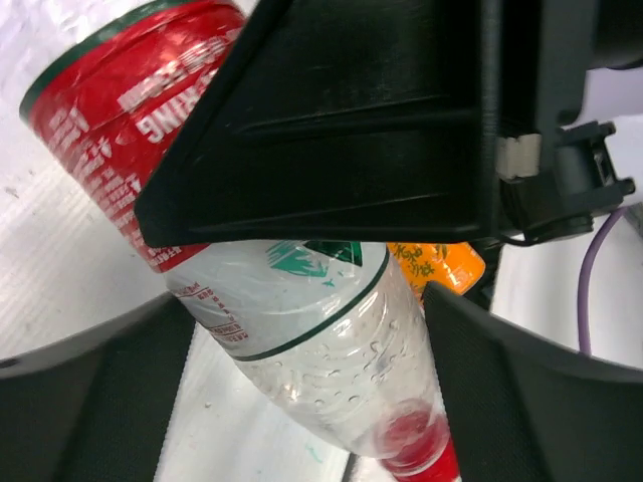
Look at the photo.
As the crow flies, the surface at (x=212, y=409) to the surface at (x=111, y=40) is twenty-one centimetres.
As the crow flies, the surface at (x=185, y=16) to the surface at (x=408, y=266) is twenty-five centimetres.
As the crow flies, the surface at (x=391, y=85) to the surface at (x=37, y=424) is nine centimetres.
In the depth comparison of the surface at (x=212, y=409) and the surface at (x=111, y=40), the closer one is the surface at (x=111, y=40).
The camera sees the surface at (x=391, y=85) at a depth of eight centimetres.
